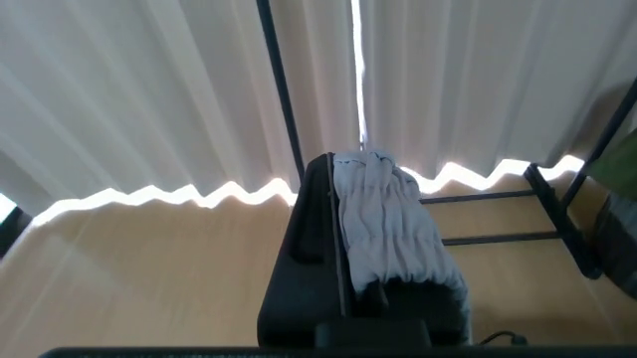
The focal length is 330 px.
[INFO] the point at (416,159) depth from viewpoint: 108.6 cm.
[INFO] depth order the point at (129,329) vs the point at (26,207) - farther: The point at (26,207).
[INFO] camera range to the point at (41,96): 94.2 cm.
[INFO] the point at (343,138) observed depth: 100.3 cm.
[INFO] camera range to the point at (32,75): 88.9 cm.
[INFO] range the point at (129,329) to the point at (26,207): 77.8 cm.
